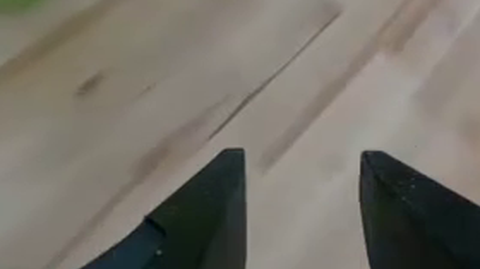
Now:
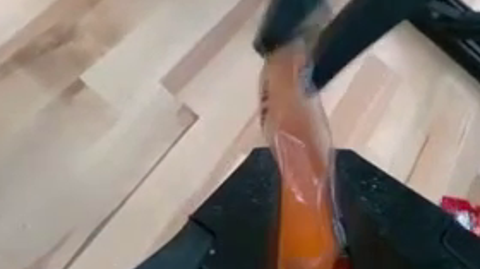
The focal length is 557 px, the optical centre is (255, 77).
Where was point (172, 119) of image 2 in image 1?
[317, 12]
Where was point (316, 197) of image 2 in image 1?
moved
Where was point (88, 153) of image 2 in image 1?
[242, 33]
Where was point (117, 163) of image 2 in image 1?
[267, 45]
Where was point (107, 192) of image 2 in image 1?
[258, 68]
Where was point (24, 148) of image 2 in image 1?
[189, 24]
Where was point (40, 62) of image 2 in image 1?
out of view
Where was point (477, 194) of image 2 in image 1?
out of view
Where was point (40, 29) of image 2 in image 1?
out of view
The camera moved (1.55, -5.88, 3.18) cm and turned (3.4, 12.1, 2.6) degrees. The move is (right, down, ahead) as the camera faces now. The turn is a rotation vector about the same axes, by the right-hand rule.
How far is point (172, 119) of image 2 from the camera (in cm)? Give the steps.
In image 1: (317, 12)
Lens distortion: small
Without the rotation = (317, 12) rotated by (-3.4, -12.1, -2.6) degrees = (197, 45)
Shift in y = 45 − 119 = -74 px
Pixels from centre = 45 − 77 = -32 px
Depth = (focal length × move down − pixels from centre × move ahead) / shift = (557 × (-5.88) − (-32) × 3.18) / (-74) = (-3275.16 − (-101.76)) / (-74) = -3173.4 / (-74) = 42.9 cm
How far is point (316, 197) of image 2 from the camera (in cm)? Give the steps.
In image 1: it moved, so can't triangulate
Estimated depth ≈ 9.6 cm
